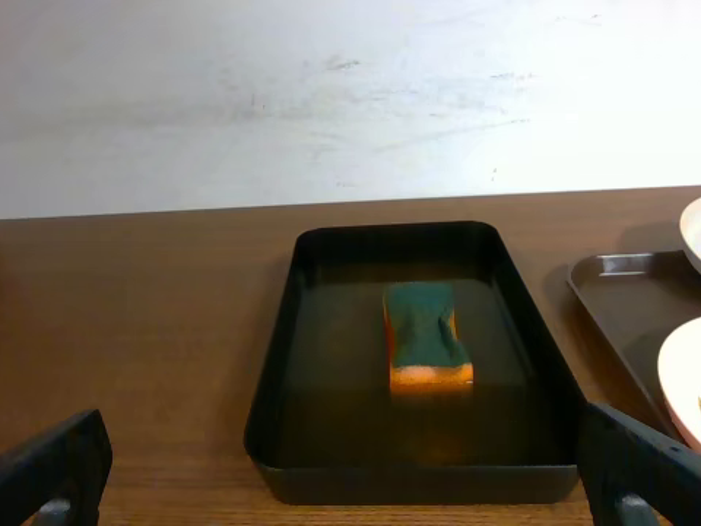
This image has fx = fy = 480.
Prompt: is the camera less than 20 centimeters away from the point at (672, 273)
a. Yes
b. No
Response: b

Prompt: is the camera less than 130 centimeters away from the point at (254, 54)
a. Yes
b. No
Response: a

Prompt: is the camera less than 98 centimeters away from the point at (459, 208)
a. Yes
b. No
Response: a

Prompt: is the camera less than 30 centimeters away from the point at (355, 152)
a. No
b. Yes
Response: a

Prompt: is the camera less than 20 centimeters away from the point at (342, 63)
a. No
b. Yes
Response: a

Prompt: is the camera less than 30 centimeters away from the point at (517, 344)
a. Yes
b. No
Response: b

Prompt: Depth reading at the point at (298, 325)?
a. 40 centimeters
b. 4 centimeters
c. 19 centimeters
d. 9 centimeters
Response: a

